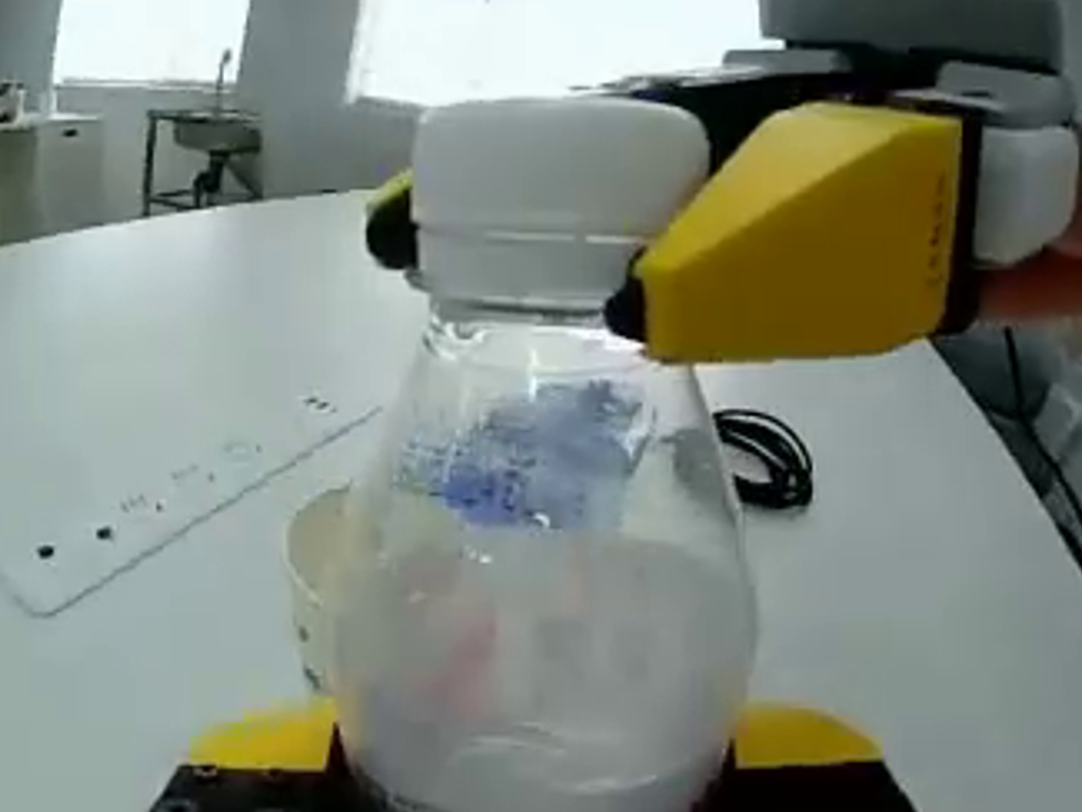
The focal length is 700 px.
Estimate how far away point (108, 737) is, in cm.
19.7
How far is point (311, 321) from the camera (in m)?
0.622
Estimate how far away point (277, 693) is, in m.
0.241
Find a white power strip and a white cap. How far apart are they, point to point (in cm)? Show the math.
White power strip: pixel (61, 560), depth ≈ 27.0 cm
White cap: pixel (544, 194), depth ≈ 6.5 cm
Offset in the image plane ≈ 24.2 cm
Depth offset = 27.0 − 6.5 = 20.5 cm
Total distance = √(offset in the image plane² + depth offset²) = √(24.2² + 20.5²) = 31.7 cm
